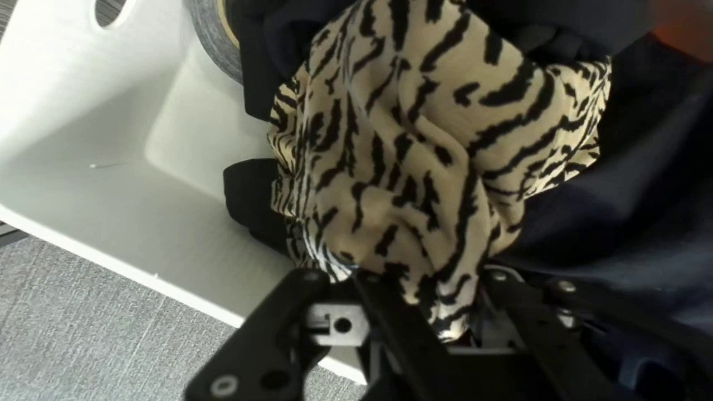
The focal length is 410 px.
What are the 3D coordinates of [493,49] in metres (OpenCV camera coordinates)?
(0.037, -0.042, 0.112)

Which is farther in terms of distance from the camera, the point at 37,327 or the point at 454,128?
the point at 37,327

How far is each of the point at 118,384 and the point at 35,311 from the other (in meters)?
0.295

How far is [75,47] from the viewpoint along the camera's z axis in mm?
221

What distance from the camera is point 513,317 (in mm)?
103

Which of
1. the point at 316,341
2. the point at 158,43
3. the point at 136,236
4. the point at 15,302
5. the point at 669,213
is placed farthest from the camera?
the point at 15,302

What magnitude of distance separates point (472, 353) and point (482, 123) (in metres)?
0.062

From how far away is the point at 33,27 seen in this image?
19.0 cm

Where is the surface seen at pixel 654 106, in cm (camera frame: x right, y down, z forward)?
(13.0, -4.2, 17.9)

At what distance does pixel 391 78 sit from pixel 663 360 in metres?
0.103

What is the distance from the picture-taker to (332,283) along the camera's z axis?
13.1 cm

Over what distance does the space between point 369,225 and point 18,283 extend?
51.64 inches

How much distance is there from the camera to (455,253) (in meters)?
0.120

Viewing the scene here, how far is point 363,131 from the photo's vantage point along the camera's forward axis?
13.3 centimetres

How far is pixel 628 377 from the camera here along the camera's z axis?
111mm

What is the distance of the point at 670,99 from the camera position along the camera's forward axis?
0.577 ft

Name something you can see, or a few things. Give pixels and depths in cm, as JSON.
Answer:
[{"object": "striped cloth", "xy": [401, 183], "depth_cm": 12.8}]
